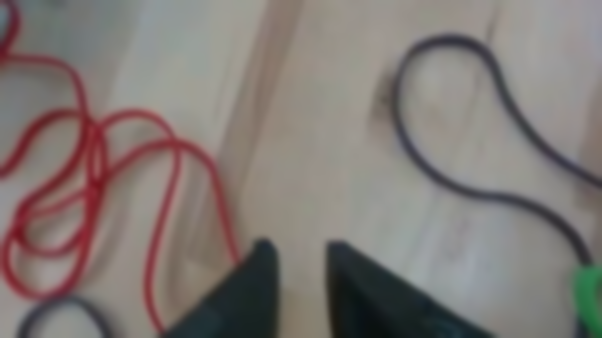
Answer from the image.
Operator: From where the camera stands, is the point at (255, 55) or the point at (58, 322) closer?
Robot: The point at (58, 322).
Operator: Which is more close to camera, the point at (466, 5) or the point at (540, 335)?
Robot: The point at (540, 335).
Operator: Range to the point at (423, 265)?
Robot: Around 5.6 inches.
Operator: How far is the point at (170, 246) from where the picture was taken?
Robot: Around 5.7 inches.
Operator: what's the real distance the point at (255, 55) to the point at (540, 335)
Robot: Around 4.8 inches.
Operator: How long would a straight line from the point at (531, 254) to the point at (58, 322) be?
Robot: Around 5.7 inches.
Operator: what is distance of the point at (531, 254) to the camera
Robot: Around 5.6 inches.
